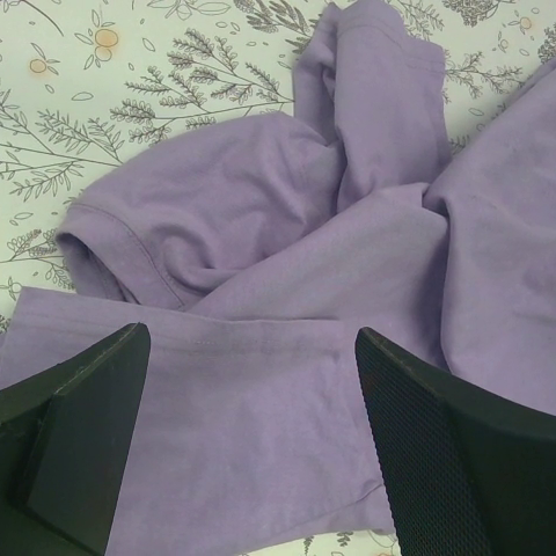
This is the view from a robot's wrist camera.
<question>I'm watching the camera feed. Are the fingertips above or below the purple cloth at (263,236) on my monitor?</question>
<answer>below</answer>
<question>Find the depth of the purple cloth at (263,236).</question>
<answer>approx. 26.8 centimetres</answer>
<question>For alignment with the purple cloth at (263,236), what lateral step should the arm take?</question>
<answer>right: 0.7 centimetres</answer>
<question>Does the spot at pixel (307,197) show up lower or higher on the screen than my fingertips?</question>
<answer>higher</answer>
